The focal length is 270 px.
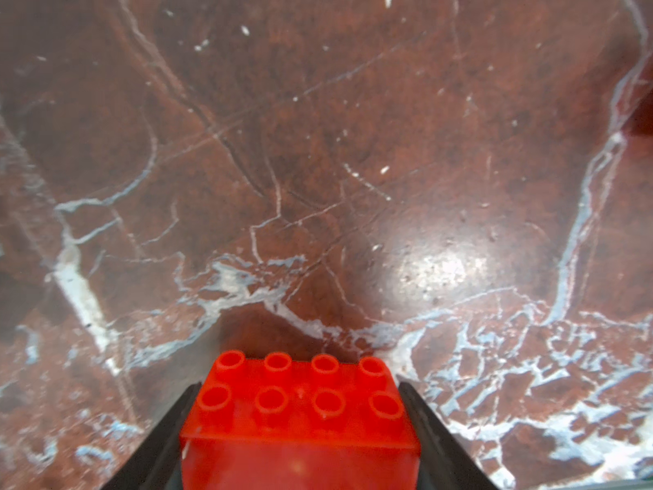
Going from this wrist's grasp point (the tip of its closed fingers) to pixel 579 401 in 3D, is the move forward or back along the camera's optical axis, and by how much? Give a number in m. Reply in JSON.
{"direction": "forward", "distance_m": 0.019}

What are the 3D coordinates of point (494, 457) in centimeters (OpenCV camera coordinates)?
(6.6, 7.9, 11.7)

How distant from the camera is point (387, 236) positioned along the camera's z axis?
94mm

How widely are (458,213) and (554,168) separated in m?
0.030

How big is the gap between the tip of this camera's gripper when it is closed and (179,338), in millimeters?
49

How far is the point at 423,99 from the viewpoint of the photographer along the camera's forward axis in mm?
84

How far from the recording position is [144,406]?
10.5 cm

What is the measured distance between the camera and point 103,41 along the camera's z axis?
0.246 feet

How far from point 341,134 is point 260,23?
0.037 m

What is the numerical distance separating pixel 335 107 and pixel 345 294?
57 millimetres

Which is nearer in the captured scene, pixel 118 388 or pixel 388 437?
pixel 388 437

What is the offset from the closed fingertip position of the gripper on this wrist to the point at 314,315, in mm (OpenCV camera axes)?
(6, -27, 5)

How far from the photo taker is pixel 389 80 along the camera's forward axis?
8.3cm

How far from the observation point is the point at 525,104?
86mm

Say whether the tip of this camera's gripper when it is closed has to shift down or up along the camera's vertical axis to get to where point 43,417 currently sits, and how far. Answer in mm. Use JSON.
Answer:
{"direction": "down", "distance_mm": 17}

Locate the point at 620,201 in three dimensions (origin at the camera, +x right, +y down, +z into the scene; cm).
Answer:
(9.0, -1.3, 9.5)

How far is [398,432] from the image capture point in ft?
0.255

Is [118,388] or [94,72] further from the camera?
[118,388]

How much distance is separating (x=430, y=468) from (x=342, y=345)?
0.041 metres

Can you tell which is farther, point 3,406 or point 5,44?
point 3,406

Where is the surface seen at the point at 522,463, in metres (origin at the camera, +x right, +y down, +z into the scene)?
(0.077, 0.081, 0.118)

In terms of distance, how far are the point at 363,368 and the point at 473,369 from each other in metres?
0.043

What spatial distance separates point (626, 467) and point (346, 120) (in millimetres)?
164

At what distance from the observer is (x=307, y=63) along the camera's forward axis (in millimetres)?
80

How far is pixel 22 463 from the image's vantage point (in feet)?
0.360
